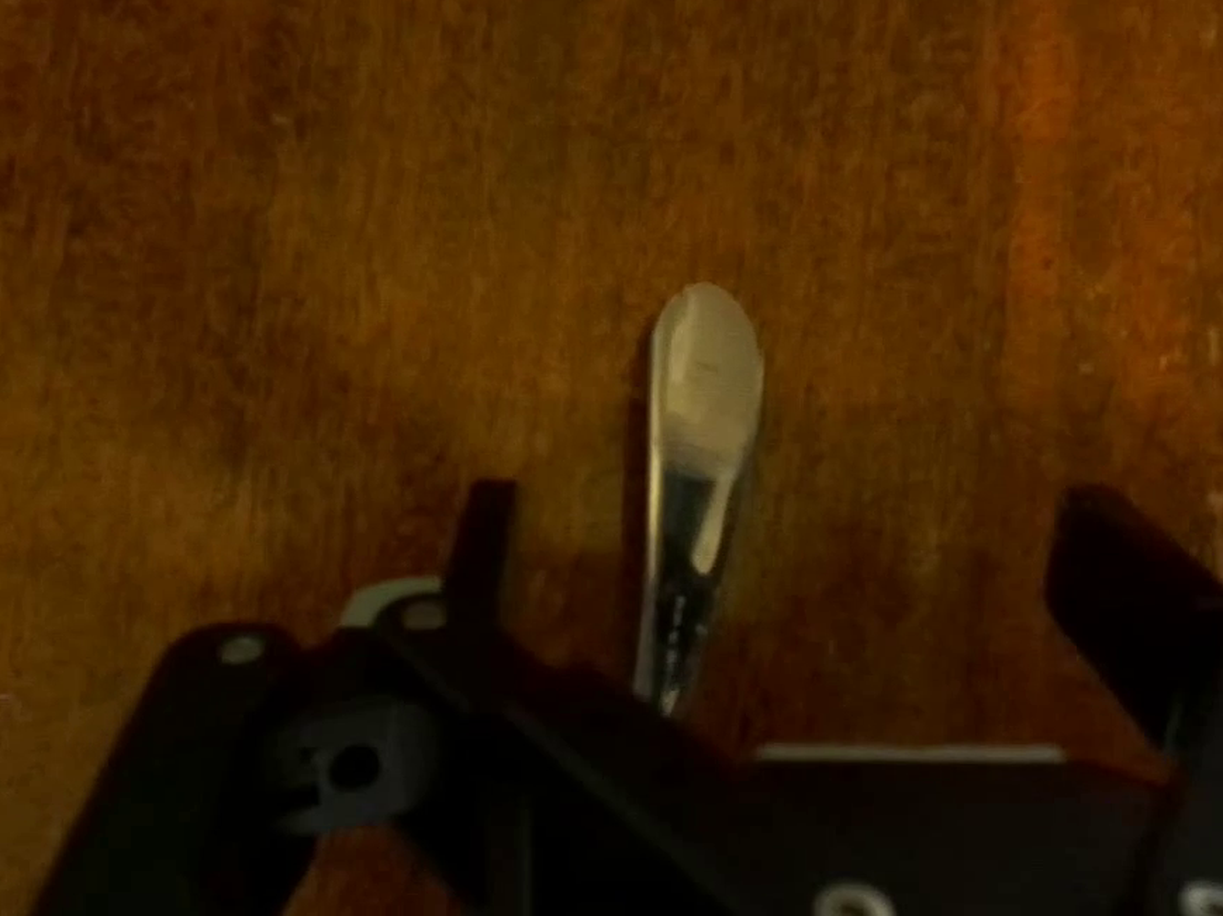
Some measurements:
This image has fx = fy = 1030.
Input: How wide should I open the fingers to get around the metal utensil at 702,341? Reply in plain English.
Output: That'd be about 1.6 cm.
Input: If you measured the metal utensil at 702,341 with a tape, what would you get along its longest side? Reply in plain English.
Output: It comes to about 7.0 cm.
Input: What depth does the camera see the metal utensil at 702,341 at? Reply in plain English.
Output: Its depth is about 18.3 cm.
